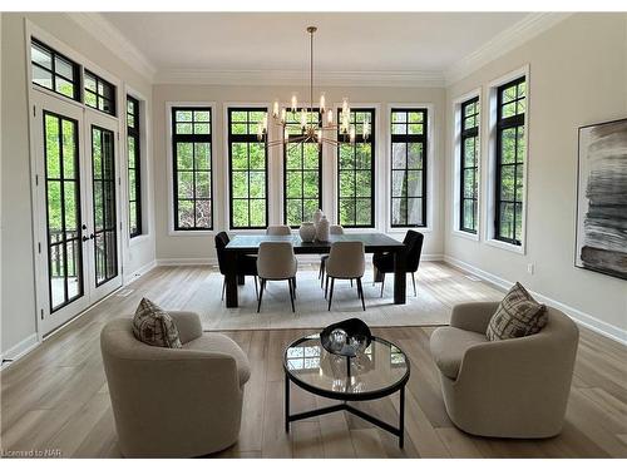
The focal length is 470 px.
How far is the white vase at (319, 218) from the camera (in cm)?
604.3
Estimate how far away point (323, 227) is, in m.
5.852
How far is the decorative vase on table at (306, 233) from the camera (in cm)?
584.0
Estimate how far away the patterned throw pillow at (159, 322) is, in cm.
244.7
